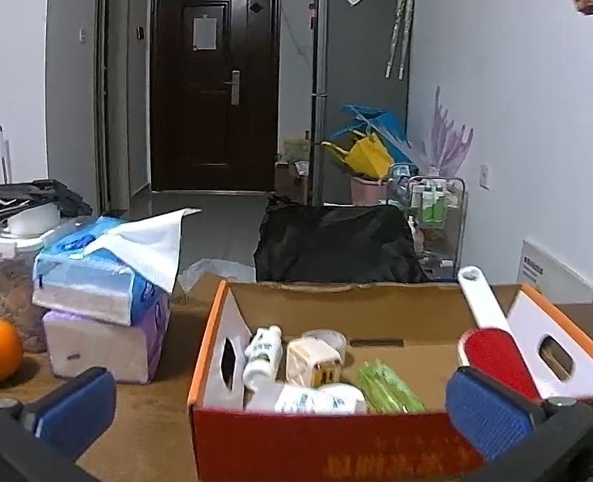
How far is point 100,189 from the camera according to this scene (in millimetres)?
3524

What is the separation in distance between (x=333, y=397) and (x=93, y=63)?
340.1 centimetres

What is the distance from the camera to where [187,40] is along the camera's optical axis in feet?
14.63

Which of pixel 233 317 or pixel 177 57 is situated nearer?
pixel 233 317

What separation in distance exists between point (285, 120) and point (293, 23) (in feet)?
2.99

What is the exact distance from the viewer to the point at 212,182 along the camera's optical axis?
4853 mm

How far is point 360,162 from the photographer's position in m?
2.73

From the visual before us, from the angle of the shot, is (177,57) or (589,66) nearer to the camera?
(589,66)

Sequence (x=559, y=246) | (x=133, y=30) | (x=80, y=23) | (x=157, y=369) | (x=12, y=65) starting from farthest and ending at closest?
(x=133, y=30), (x=80, y=23), (x=12, y=65), (x=559, y=246), (x=157, y=369)

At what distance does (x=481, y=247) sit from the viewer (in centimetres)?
192.2

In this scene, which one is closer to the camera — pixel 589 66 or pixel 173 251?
pixel 173 251

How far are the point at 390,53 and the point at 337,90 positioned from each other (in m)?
0.40

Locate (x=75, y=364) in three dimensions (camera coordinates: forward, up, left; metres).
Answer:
(0.449, -0.115, 0.206)

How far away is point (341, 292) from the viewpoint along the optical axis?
1.764ft

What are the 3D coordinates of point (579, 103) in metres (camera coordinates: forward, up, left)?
(1.234, 0.369, -0.766)

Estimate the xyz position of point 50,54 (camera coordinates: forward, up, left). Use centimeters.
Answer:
(243.9, 99.5, 130.1)

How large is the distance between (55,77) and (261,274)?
1907 mm

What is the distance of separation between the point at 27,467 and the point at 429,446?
309 millimetres

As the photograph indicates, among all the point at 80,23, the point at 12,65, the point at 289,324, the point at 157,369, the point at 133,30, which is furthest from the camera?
the point at 133,30

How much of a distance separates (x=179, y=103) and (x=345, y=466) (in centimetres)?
465.8

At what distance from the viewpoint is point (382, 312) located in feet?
1.79

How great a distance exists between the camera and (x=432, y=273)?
7.106 feet

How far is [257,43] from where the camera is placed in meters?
4.52
